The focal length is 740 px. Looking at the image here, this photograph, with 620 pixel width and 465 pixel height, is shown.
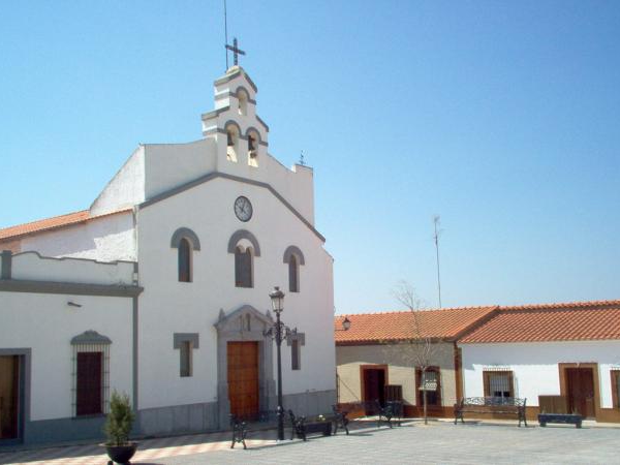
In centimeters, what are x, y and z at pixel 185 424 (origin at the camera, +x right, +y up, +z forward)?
(-380, -585, 2268)

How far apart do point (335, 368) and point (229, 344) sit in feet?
19.0

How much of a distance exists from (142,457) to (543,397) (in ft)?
45.4

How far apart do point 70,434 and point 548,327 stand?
16.4 meters

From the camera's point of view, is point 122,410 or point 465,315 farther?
point 465,315

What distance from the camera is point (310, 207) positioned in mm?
29176

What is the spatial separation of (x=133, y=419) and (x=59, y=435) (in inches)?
169

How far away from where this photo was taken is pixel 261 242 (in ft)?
86.3

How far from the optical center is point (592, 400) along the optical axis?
24425 millimetres

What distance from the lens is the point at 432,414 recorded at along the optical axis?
1091 inches

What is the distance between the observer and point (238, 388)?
2492 centimetres

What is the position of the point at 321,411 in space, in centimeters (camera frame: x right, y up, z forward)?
(44, -670, 2768)

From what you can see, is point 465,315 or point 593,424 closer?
point 593,424

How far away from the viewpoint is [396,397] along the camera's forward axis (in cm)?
2903

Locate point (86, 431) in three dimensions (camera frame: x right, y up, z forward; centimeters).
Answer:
(-608, -540, 2025)

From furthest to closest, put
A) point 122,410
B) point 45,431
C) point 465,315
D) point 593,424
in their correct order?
point 465,315 > point 593,424 > point 45,431 > point 122,410

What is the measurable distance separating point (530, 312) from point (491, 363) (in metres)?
3.42

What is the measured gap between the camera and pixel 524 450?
17278 mm

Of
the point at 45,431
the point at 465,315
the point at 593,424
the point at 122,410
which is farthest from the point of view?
the point at 465,315

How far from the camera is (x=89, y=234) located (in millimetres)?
23605

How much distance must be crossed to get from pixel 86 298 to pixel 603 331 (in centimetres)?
1649

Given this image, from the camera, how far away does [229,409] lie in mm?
24157

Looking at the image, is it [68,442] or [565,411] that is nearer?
[68,442]
